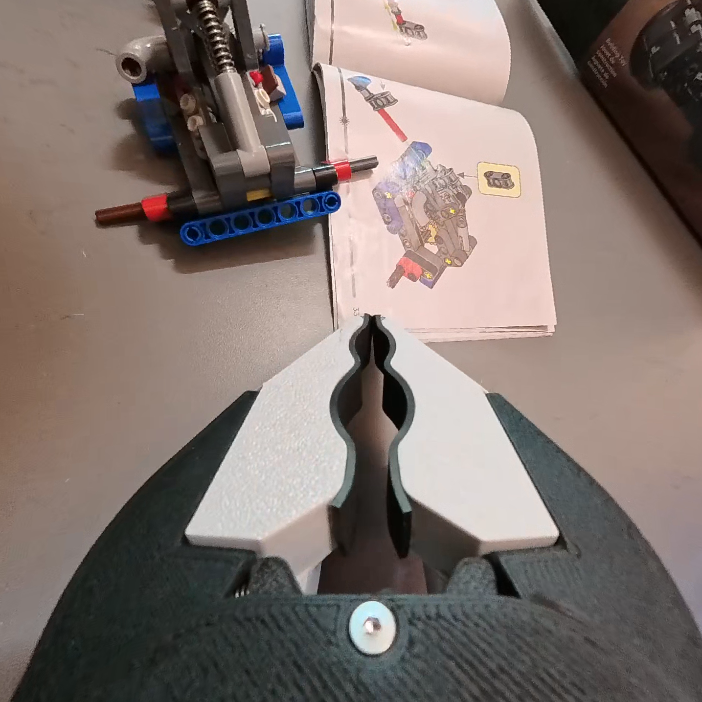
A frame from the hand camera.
Does point (662, 203) or the model at pixel (222, 102) sit farther from the camera?
A) point (662, 203)
B) the model at pixel (222, 102)
A
The model at pixel (222, 102) and the dark set box at pixel (696, 52): distance?
A) 195.3 centimeters
B) 97.9 centimeters
C) 49.0 centimeters
D) 24.6 centimeters
D
What distance is the booklet at pixel (436, 199) from the camera at?
A) 26.6 centimeters
B) 17.2 centimeters
B
Check if point (292, 303) is closer to camera than the dark set box at pixel (696, 52).
A) Yes
B) No
A
Estimate the camera's range to point (487, 299).
A) 76.4 centimeters
B) 36.4 centimeters
C) 17.3 centimeters
C
I need to know which is nearer the camera, point (380, 533) or point (654, 375).
A) point (654, 375)
B) point (380, 533)
B
